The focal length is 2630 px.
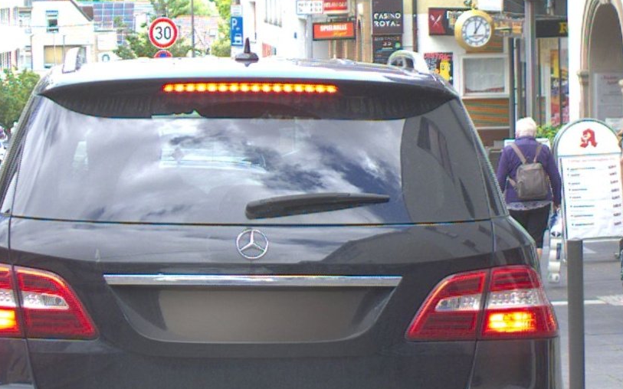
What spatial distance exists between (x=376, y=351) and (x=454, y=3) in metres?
50.0

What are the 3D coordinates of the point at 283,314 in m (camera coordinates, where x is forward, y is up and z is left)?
(7.43, -0.34, 0.08)

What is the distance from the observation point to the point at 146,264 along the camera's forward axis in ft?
24.1

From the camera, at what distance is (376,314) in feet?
24.3

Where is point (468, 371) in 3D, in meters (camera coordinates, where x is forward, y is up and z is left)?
(7.42, -0.49, -0.44)

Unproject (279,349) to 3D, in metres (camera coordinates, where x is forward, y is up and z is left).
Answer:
(7.47, -0.44, 0.09)

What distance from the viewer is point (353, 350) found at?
7.46 m

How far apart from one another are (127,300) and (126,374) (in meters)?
0.21

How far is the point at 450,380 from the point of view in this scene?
7.41 metres

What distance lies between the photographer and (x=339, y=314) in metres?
7.45

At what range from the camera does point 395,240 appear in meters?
7.40

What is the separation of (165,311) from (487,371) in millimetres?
923

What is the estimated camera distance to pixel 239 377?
742 cm

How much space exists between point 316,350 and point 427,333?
1.16ft

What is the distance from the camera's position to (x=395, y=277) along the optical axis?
7.39m

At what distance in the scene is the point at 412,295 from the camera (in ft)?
24.5
